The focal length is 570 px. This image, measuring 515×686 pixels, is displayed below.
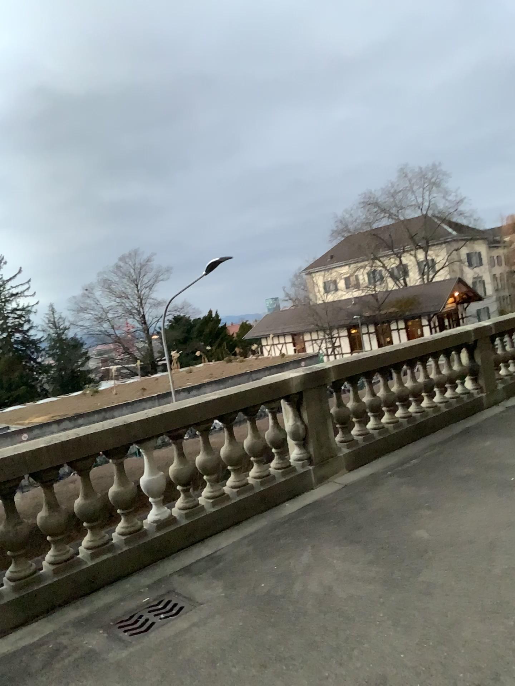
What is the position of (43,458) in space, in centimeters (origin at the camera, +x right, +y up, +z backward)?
(-140, -80, -372)

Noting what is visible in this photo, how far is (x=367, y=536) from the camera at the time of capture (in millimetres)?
3893

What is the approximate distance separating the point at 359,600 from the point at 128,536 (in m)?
1.81

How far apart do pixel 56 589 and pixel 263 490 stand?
1875 mm

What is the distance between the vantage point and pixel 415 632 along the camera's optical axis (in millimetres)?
2650

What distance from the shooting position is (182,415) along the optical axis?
14.5ft

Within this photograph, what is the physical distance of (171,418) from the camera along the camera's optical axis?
4.37 metres

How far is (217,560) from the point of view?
4.02 meters

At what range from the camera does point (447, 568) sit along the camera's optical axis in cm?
321

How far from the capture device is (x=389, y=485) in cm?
489

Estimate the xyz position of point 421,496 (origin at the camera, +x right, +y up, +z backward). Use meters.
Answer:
(1.30, -1.26, -4.47)

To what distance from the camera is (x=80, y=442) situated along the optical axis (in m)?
3.90

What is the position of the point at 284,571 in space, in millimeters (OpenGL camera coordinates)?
(179, -1505, -3629)

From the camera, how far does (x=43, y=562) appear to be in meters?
3.71

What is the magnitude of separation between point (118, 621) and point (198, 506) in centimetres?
127

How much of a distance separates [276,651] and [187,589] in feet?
3.49
